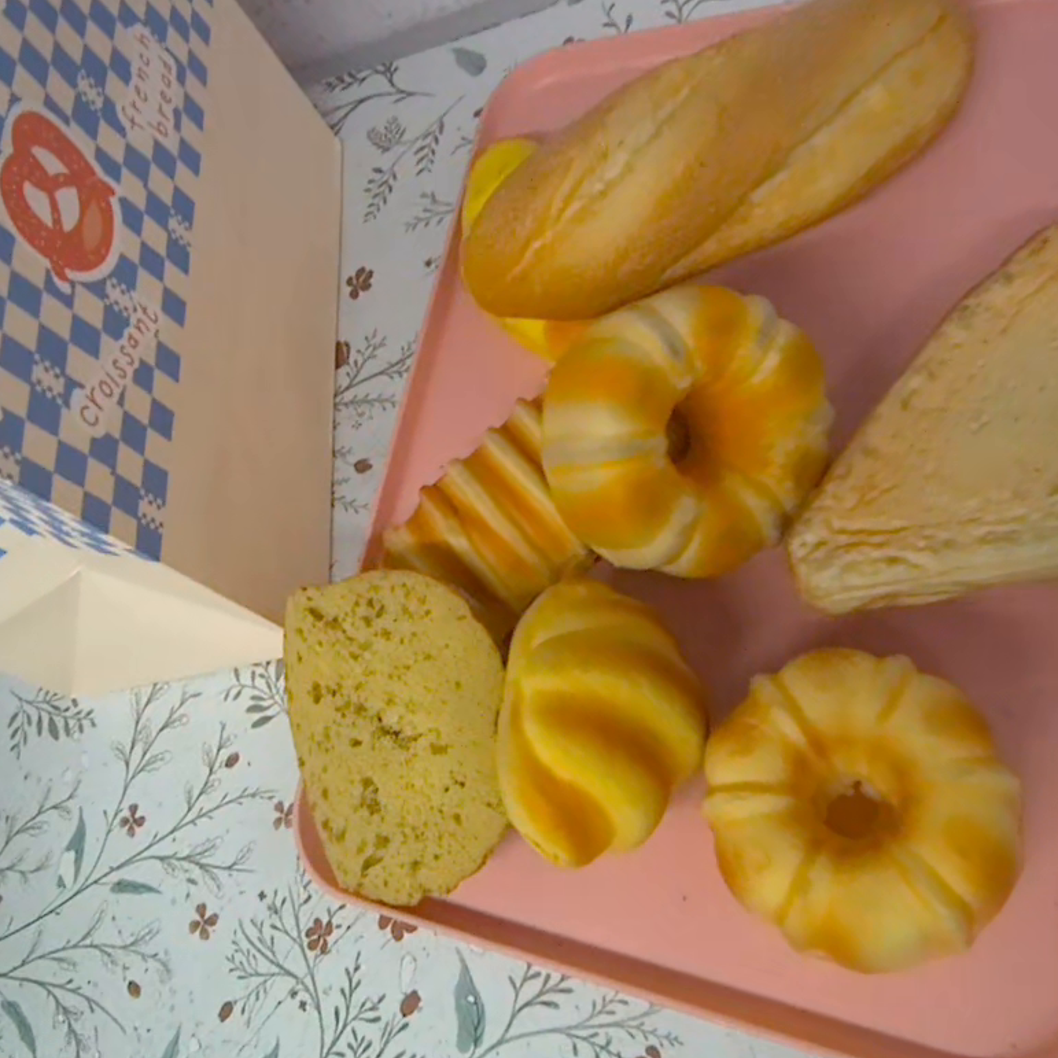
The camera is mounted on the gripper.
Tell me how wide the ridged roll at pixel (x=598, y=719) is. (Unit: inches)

2.5 in

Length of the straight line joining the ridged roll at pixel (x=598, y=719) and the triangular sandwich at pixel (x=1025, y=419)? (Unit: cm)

14.6 cm

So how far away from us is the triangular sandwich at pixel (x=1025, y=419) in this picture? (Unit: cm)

26.3 cm

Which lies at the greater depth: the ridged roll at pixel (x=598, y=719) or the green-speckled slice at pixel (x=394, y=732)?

The green-speckled slice

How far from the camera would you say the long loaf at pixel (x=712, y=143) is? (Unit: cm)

31.4 cm

